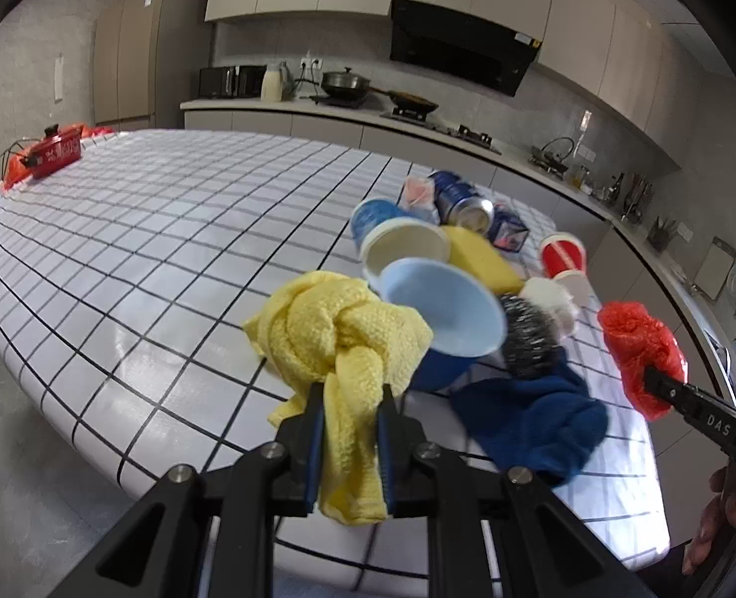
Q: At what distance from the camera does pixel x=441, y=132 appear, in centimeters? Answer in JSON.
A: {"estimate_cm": 149.3}
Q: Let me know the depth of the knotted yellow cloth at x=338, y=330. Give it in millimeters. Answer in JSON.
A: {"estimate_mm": 115}
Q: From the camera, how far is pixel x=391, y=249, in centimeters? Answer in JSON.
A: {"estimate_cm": 23.4}
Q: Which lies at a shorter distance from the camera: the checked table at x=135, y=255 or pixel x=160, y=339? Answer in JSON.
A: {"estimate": "pixel x=160, y=339"}
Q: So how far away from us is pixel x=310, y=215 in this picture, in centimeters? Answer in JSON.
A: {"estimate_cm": 33.0}
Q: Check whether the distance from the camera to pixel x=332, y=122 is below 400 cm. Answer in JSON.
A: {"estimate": true}
